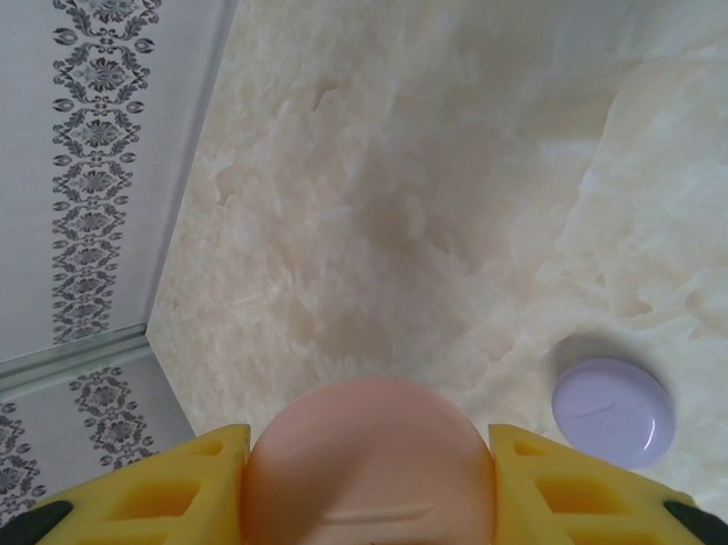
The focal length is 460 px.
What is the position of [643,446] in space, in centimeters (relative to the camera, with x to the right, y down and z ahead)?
(11.6, 7.2, 18.6)

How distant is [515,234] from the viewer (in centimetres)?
22.5

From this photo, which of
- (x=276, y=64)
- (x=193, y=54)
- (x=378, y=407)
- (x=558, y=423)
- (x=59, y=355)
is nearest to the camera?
(x=378, y=407)

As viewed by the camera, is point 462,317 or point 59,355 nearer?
point 462,317

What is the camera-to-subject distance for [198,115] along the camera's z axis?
43.1 centimetres

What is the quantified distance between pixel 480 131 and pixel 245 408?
15.21 inches

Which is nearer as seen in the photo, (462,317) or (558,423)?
(558,423)

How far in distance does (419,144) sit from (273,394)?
0.288m

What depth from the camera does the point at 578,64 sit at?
0.188m

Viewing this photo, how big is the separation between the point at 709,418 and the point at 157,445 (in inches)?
26.35

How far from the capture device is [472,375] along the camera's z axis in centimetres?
26.3

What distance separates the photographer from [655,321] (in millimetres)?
189

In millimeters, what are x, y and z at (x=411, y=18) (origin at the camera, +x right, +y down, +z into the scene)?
(25, -133, 239)

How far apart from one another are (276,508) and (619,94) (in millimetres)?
191

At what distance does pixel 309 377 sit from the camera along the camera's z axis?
385mm

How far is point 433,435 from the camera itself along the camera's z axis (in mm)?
78

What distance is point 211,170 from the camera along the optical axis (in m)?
0.423
